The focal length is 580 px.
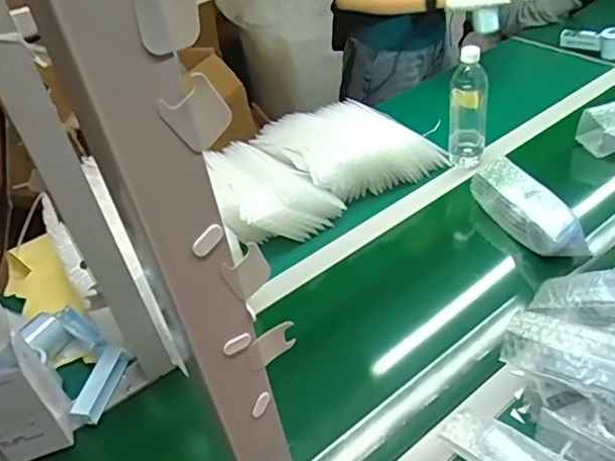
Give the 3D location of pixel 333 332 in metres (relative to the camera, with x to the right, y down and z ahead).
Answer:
(0.055, 0.216, 1.222)

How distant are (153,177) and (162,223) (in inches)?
0.93

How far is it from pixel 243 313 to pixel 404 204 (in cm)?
77.5

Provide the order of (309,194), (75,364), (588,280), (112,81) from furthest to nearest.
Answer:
(309,194) > (75,364) > (588,280) > (112,81)

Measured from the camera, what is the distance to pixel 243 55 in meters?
2.133

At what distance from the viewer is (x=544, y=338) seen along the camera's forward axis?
0.621 m

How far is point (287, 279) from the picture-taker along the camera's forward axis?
99.6cm

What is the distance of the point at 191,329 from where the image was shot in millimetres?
310

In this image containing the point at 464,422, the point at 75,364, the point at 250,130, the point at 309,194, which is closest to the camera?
the point at 464,422

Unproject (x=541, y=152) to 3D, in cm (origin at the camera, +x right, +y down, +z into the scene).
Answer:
(47.4, -15.9, 114.3)

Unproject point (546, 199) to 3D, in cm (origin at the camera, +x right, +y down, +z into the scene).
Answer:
(37.2, -4.8, 87.9)

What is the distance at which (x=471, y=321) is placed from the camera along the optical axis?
1179 mm

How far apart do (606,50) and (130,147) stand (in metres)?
1.321

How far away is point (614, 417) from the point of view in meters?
0.579

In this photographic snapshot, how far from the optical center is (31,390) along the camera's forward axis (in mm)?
659

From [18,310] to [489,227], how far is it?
2.522 feet

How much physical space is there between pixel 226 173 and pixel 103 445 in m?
0.452

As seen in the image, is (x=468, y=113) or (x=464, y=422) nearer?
(x=464, y=422)

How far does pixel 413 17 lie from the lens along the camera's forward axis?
4.041 ft

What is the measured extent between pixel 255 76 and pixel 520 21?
973 millimetres

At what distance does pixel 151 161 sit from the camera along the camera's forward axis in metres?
0.247

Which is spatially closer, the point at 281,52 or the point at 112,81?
the point at 112,81

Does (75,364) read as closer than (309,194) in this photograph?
Yes
